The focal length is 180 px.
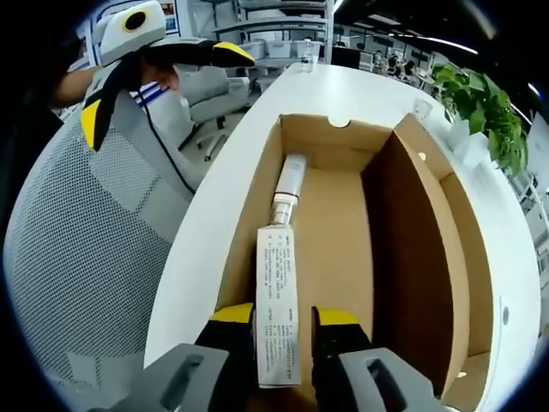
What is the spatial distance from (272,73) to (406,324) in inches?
117.43

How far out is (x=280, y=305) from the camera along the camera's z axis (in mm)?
104

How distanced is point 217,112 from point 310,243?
4.809 ft

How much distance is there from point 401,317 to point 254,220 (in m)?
0.161

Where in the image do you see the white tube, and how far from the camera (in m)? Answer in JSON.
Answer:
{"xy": [292, 177], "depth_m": 0.217}

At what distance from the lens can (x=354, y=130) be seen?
0.200m

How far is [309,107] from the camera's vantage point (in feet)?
1.336

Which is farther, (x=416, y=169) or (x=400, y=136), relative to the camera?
(x=400, y=136)

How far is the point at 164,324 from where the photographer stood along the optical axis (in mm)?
149

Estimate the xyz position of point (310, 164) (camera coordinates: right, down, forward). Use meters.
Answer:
(0.042, -0.083, 0.258)

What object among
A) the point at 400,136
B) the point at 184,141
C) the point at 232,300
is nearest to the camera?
the point at 232,300

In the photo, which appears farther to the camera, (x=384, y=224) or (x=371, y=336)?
(x=384, y=224)

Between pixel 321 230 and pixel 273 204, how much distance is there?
6.3cm

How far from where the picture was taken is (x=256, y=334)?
9.2cm

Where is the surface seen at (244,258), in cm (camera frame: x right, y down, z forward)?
(-2.7, 2.7, 12.5)

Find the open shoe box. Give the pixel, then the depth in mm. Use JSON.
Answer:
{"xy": [418, 257], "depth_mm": 126}

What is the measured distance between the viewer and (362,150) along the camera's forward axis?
223 millimetres

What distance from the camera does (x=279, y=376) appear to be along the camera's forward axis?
7.6cm

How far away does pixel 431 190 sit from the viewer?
0.476ft
